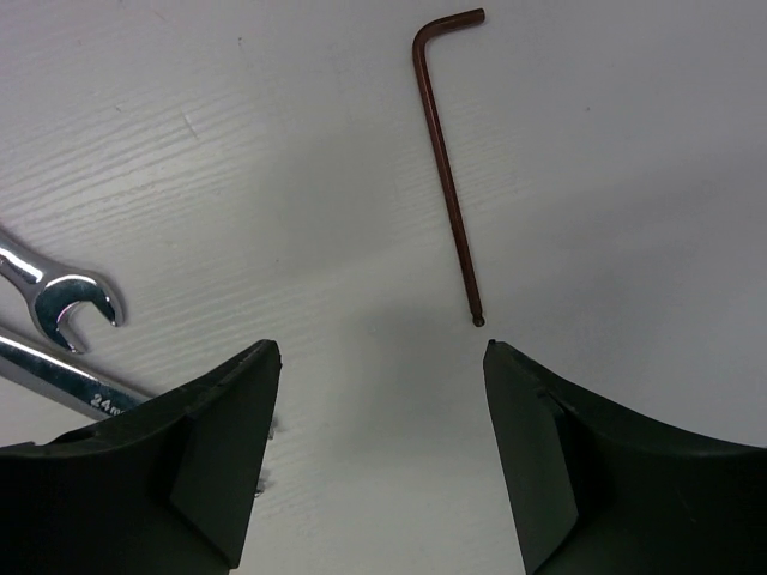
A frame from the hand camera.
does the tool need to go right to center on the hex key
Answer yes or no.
yes
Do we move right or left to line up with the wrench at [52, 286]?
left
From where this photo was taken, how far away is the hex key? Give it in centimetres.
18.3cm
